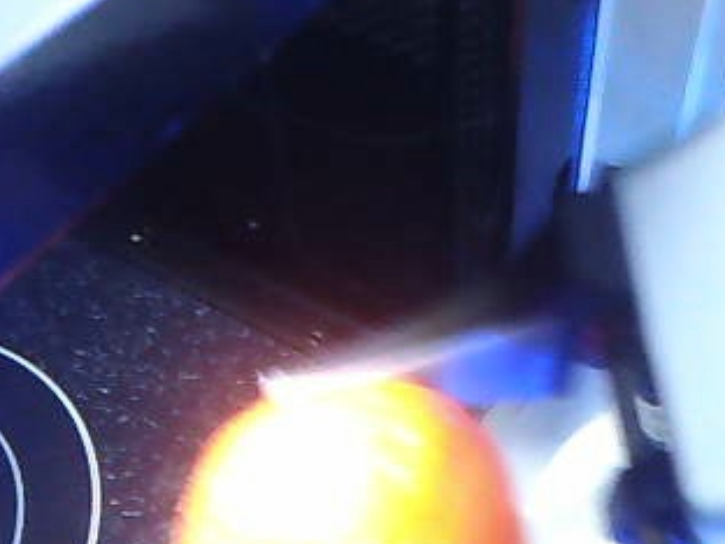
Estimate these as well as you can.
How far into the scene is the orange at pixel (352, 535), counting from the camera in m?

About 0.200m

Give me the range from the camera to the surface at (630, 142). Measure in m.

About 0.285m

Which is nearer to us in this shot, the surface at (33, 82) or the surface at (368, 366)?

The surface at (33, 82)

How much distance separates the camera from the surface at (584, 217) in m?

About 0.237m

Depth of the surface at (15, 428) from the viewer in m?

About 0.320m

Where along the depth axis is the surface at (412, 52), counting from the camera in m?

About 0.249m

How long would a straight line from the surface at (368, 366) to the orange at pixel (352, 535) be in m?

About 0.045m

